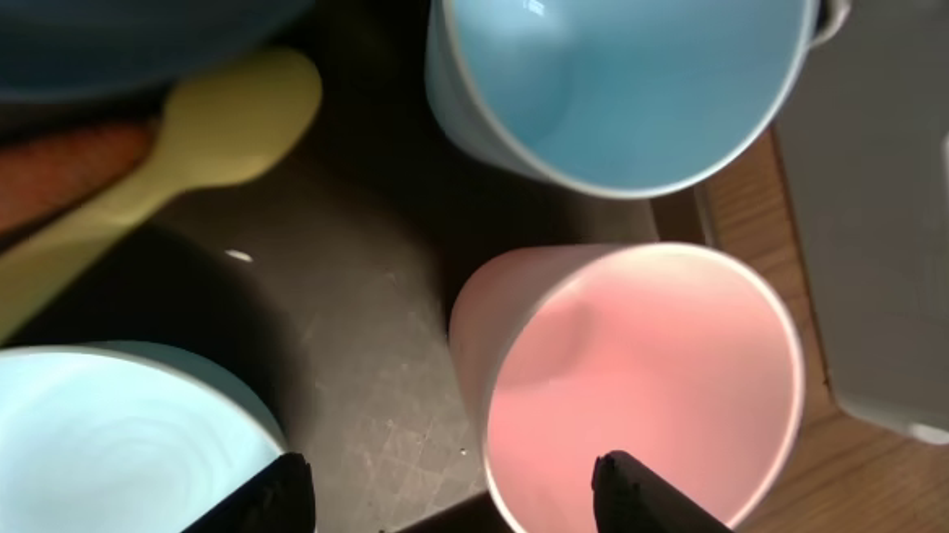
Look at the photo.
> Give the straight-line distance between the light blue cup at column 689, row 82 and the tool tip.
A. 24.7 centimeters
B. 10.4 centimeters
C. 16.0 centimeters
B.
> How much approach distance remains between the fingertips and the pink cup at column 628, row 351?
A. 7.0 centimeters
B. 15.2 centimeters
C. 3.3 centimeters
A.
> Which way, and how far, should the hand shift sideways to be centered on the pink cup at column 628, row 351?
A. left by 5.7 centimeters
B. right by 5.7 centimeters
B.
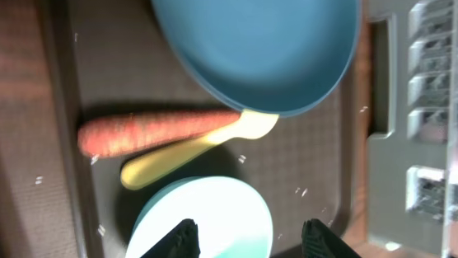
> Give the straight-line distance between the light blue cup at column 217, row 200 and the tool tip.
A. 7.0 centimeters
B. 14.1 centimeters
B.
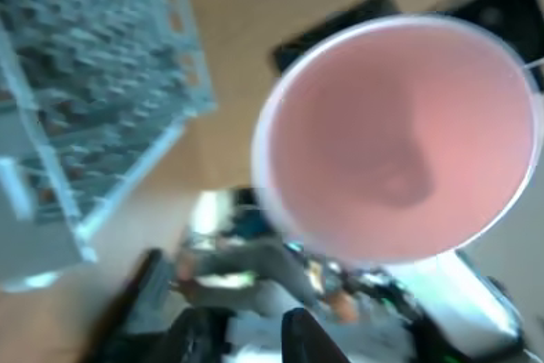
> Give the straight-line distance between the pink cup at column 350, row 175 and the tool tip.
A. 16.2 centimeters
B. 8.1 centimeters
B.
